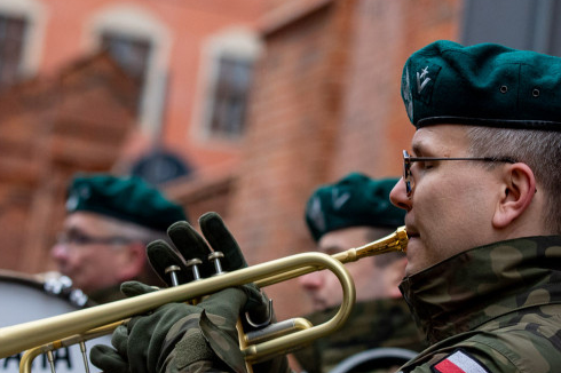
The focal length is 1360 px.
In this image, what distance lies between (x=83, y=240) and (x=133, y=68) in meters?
27.6

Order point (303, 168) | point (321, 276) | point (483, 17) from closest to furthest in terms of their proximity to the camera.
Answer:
1. point (321, 276)
2. point (483, 17)
3. point (303, 168)

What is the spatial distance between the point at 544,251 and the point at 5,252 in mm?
13272

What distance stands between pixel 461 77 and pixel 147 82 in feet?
97.7

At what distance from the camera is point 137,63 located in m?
31.9

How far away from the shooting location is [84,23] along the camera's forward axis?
3155cm

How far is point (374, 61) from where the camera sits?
8318mm

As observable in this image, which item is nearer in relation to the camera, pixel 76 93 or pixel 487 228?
pixel 487 228

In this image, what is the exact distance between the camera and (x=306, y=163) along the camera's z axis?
875 cm

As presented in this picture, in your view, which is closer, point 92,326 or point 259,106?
point 92,326

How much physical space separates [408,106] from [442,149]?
0.16m

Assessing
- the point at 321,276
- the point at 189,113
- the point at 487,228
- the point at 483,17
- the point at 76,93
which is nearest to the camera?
the point at 487,228

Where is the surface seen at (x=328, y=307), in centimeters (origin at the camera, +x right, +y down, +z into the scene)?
(13, 33, 367)

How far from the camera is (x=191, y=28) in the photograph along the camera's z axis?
3244 cm

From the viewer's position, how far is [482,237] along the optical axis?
2.35 m

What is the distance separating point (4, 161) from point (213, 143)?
17.0 meters

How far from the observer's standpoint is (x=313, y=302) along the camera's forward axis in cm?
379

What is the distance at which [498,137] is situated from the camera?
2.39 m

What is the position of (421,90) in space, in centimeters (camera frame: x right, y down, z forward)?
(26, -17, 248)

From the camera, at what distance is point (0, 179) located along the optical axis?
15.6 m

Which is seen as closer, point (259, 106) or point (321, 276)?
point (321, 276)

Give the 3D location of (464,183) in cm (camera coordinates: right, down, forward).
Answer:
(32, -1, 238)

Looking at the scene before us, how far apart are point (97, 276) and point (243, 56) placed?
2883 centimetres
